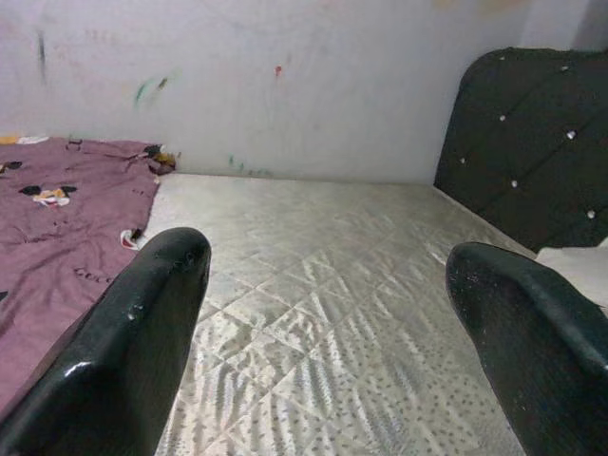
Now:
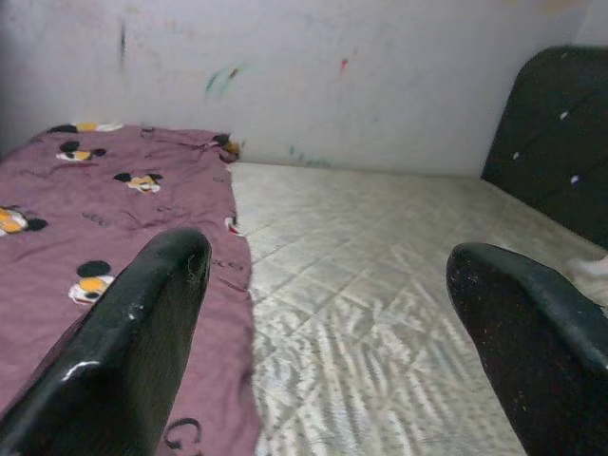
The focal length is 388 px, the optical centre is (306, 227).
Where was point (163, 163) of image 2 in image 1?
[83, 176]
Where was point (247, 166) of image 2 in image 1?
[180, 177]
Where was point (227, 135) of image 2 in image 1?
[158, 146]
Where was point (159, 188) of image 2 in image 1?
[68, 201]
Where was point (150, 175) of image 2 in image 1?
[63, 188]
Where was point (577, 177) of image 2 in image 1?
[515, 182]
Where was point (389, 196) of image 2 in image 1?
[326, 205]
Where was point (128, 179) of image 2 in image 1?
[37, 192]
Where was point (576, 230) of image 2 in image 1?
[517, 237]
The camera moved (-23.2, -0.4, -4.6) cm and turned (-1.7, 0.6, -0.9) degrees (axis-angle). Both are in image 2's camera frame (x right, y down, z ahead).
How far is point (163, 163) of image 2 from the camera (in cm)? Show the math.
In image 1: (83, 176)
Lens distortion: small
Without the rotation = (83, 176) rotated by (1.7, -0.6, 0.9) degrees = (77, 160)
Shift in x = 77 − 163 = -86 px
Pixels from centre = 77 − 306 = -229 px
Depth = (focal length × move right − pixels from centre × move ahead) ÷ shift = (388 × (-23.2) − (-229) × (-4.6)) ÷ (-86) = (-9001.6 − 1053.4) ÷ (-86) = -10055 ÷ (-86) = 116.9 cm
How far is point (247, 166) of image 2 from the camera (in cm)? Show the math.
In image 1: (180, 177)
Lens distortion: small
Without the rotation = (180, 177) rotated by (1.7, -0.6, 0.9) degrees = (176, 163)
Shift in x = 176 − 247 = -71 px
Pixels from centre = 176 − 306 = -130 px
Depth = (focal length × move right − pixels from centre × move ahead) ÷ shift = (388 × (-23.2) − (-130) × (-4.6)) ÷ (-71) = (-9001.6 − 598) ÷ (-71) = -9599.6 ÷ (-71) = 135.2 cm
